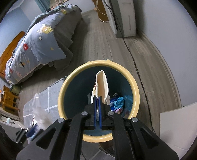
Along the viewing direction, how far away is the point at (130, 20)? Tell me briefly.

Estimated at 0.496 metres.

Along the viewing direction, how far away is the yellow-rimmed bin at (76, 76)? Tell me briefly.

Estimated at 0.281 metres.

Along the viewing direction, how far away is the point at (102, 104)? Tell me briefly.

Estimated at 0.099 metres.

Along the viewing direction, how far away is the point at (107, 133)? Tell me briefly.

Estimated at 0.175 metres.

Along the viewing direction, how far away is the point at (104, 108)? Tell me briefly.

Estimated at 0.092 metres.

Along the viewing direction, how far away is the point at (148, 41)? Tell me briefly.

Estimated at 0.491 metres.

